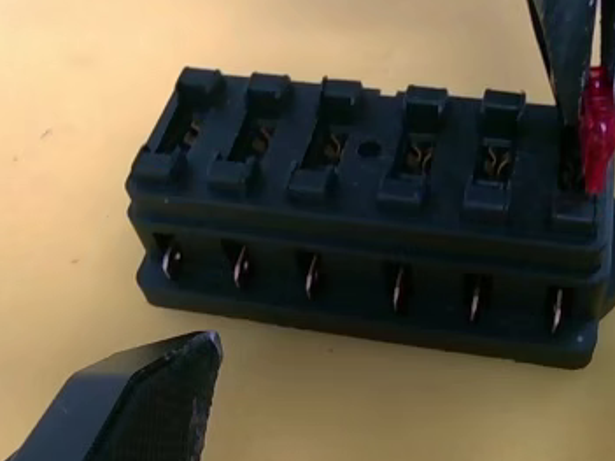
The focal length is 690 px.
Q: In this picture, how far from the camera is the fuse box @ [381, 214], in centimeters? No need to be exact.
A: 12
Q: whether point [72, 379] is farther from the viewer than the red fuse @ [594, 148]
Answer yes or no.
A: No.
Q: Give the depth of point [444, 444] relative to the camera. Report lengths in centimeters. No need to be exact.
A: 11
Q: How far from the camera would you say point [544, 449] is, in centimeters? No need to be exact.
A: 11
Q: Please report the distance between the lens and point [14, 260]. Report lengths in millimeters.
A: 155
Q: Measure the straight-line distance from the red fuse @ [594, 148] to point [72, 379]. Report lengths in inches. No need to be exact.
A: 3
